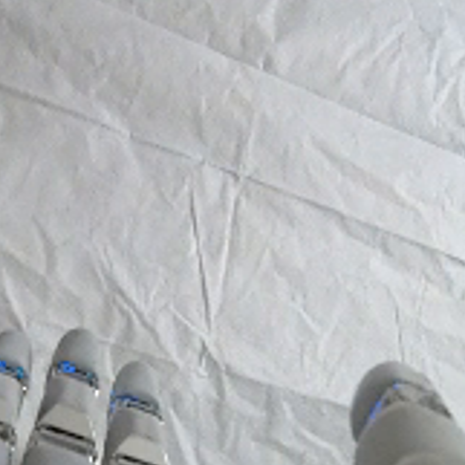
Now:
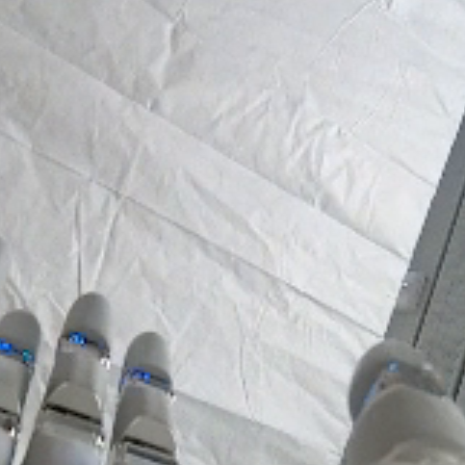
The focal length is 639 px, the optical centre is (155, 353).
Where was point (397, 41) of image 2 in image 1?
out of view
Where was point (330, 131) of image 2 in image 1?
out of view
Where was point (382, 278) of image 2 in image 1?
out of view
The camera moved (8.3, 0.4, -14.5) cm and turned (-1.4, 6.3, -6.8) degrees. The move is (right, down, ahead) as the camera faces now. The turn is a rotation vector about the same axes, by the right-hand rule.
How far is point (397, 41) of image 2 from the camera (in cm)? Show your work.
In image 1: out of view, so can't triangulate
Estimated depth ≈ 101.5 cm
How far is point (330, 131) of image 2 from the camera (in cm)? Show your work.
In image 1: out of view, so can't triangulate
Estimated depth ≈ 97.2 cm
